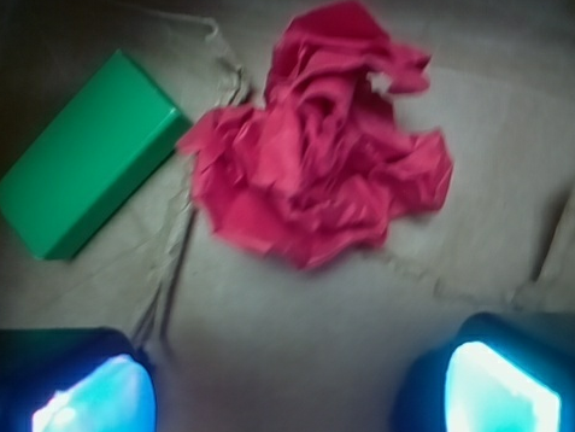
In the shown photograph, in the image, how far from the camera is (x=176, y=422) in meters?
0.12

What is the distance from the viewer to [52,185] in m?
0.11

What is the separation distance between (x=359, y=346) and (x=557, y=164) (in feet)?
0.27

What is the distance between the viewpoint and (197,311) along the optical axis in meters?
0.12

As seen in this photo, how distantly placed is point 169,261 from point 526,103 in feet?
0.39

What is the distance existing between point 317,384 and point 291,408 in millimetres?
11

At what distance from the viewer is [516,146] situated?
0.391 feet

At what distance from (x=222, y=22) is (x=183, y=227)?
2.64 inches

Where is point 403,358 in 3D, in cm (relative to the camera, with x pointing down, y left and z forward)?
(4.3, -3.5, 11.9)

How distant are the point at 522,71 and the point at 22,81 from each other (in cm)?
16.7

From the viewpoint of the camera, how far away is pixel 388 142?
0.314 feet

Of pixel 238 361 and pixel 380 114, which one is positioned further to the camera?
pixel 238 361

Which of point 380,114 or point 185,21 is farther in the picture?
point 185,21

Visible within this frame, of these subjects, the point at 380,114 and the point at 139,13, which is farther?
the point at 139,13

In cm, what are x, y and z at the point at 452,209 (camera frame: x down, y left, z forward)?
(-0.2, -5.0, 12.0)

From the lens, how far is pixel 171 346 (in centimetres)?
12.4

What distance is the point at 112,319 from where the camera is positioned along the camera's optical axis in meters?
0.12

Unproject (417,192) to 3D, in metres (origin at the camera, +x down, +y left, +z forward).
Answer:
(-0.006, -0.032, 0.098)

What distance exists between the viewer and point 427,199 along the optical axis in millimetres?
97

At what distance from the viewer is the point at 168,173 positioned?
125 millimetres

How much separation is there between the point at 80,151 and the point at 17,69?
0.05 m
